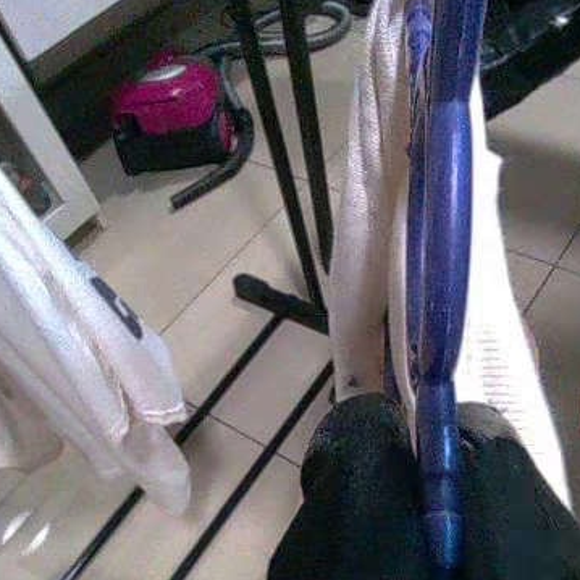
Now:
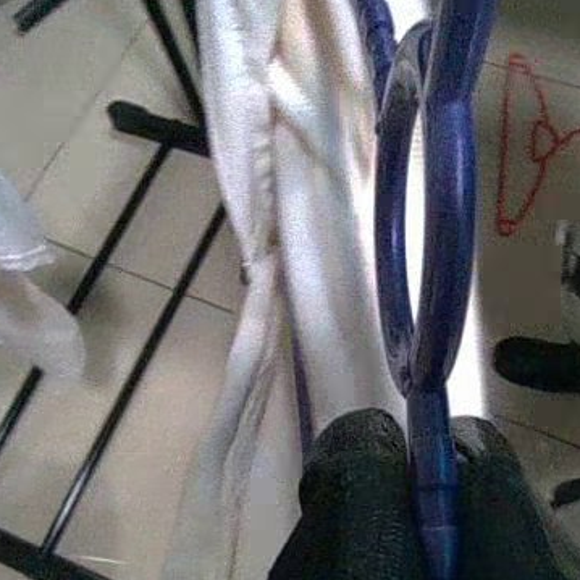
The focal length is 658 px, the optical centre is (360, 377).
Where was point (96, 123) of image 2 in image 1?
[221, 290]
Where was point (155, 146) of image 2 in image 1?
[270, 315]
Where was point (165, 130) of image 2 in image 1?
[282, 302]
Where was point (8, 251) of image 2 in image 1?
[152, 407]
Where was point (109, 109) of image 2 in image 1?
[235, 279]
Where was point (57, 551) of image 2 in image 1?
out of view
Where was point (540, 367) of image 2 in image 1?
out of view
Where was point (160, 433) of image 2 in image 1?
out of view
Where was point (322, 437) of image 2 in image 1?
on the gripper
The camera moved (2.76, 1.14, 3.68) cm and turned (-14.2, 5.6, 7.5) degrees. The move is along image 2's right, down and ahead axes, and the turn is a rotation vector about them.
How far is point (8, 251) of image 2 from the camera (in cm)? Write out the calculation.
Same point in image 1: (152, 407)
Lens distortion: small
With the camera's turn undone = (152, 407) rotated by (14.2, -5.6, -7.5) degrees = (70, 274)
Parallax in x = 70 - 8 = 62 px
Pixels from centre = 70 - 360 = -290 px
Depth = (focal length * move right - pixels from centre * move ahead) / parallax = (658 * 2.76 - (-290) * 3.68) / 62 = (1816.08 - (-1067.2)) / 62 = 2883.28 / 62 = 46.5 cm
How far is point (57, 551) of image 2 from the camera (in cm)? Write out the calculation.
Same point in image 1: out of view, so can't triangulate
Depth by eye: about 87.2 cm
